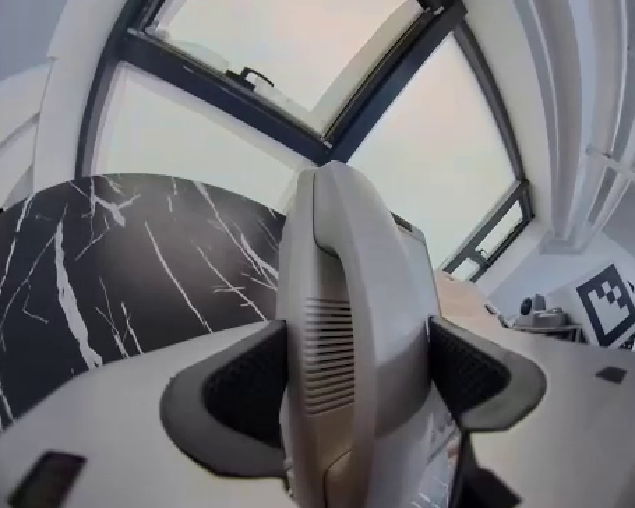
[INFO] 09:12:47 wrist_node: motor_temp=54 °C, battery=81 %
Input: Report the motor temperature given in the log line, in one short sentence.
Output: The motor temperature is 54 °C.
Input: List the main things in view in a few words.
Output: Pale handheld device, gripper jaws, windows, black marbled surface, black-and-white marker
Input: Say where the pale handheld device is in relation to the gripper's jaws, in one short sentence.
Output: The pale handheld device is between the gripper's two jaws.
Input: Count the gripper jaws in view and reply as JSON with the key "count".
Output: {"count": 2}
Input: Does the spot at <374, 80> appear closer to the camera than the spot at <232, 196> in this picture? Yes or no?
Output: no
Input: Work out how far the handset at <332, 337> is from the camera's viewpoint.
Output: 0.110 m
